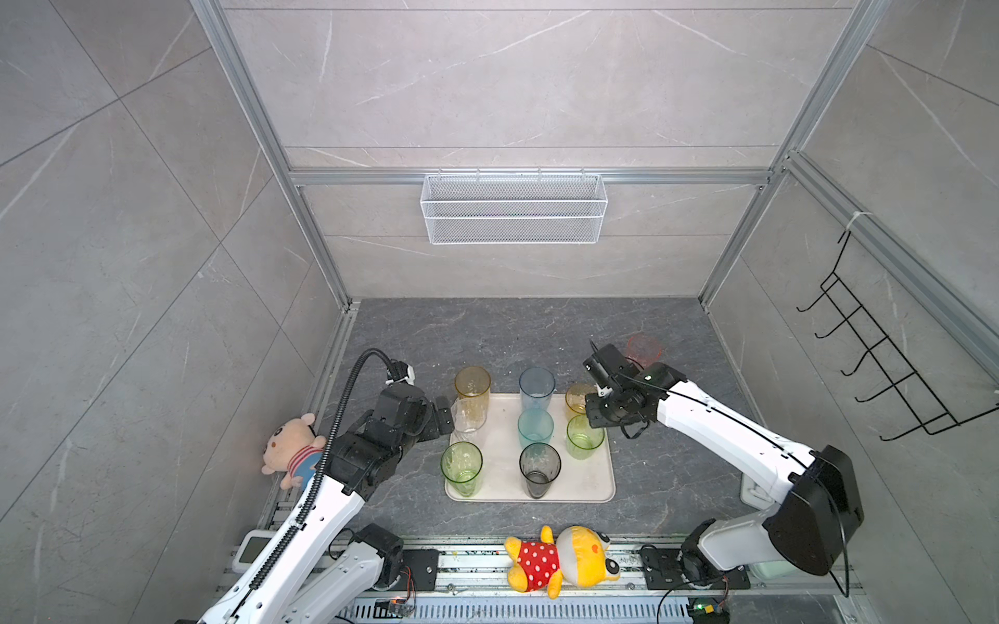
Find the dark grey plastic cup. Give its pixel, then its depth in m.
(540, 464), 0.719 m
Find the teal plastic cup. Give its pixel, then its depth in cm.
(534, 425), 91.7 cm
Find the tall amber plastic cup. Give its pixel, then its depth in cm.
(472, 397), 86.0 cm
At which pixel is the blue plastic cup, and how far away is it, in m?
(538, 382), 0.903 m
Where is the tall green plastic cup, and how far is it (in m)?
(461, 468), 0.851 m
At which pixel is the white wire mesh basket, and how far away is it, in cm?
(472, 215), 90.0 cm
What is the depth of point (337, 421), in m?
0.490
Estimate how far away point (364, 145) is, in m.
0.896
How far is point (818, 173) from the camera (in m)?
0.821
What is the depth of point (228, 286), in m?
0.763
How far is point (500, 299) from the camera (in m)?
1.242
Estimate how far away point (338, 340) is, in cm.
116.4
